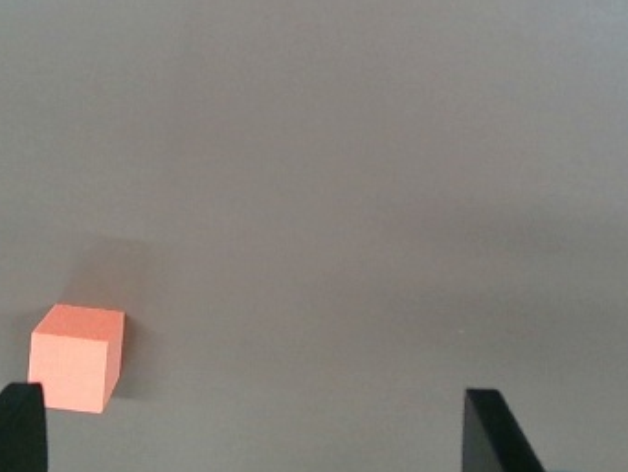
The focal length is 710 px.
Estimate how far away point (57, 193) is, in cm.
59.1
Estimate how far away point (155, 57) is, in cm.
57.3
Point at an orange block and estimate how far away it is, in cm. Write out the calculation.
Position in the image: (76, 342)
Edges: (70, 408), (81, 307)
Size in the image = sqrt((81 - 70)**2 + (408 - 307)**2) = 102 px
Physical size ~ 8.0 cm
Distance = focal length * physical size / size in the image = 710 * 8.0 / 102 = 55.7 cm
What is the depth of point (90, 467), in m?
0.640
